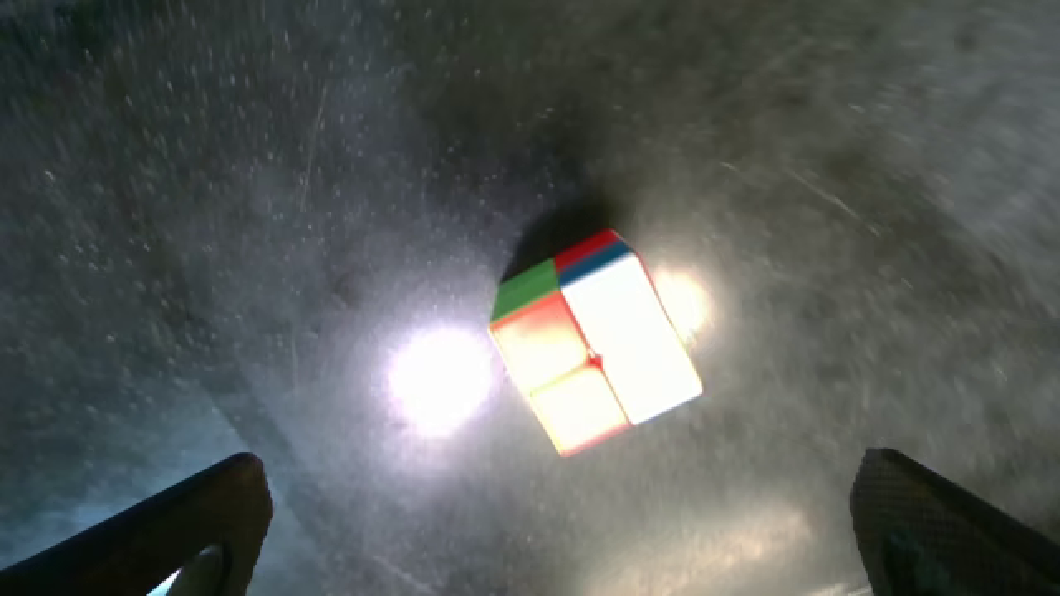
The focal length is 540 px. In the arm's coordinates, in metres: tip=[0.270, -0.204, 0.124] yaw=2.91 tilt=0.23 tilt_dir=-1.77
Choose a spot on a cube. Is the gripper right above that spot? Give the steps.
Cube: pixel (595, 338)
Going straight down, the gripper lands at: (533, 342)
Gap right in the image ≈ 0.019 m
Gap up in the image ≈ 0.002 m
Image right, in the arm's axes = (cos(yaw), sin(yaw)) = (cos(2.91), sin(2.91)) = (-0.973, 0.230)
Image up, in the arm's axes = (-sin(yaw), cos(yaw)) = (-0.230, -0.973)
Move = gap right × image right + gap up × image up = 0.019 × (-0.973, 0.230) + 0.002 × (-0.230, -0.973) = (-0.019, 0.002) m
New position = tip + move = (0.270, -0.204) + (-0.019, 0.002) = (0.251, -0.202) m
Length of the move = √((-0.019)² + 0.002²) = 0.019 m
Lined up (within 0.02 m)? 0.019 < 0.02, so yes
